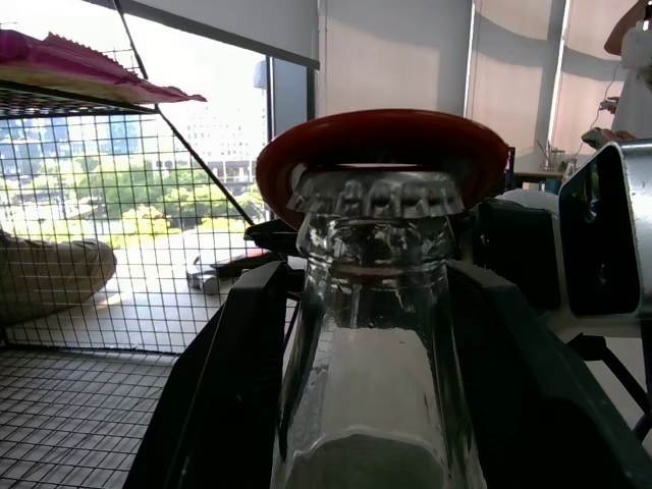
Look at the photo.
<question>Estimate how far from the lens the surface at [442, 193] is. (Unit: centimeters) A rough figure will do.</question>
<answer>About 8 centimeters</answer>
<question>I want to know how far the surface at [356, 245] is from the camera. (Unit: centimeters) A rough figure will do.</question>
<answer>About 8 centimeters</answer>
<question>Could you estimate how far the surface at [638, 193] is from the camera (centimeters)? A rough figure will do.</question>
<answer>About 10 centimeters</answer>
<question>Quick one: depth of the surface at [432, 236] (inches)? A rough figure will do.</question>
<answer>About 3 inches</answer>
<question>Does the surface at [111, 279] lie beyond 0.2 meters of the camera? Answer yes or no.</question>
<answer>Yes</answer>
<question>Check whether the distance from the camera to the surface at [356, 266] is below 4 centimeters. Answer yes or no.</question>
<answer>No</answer>
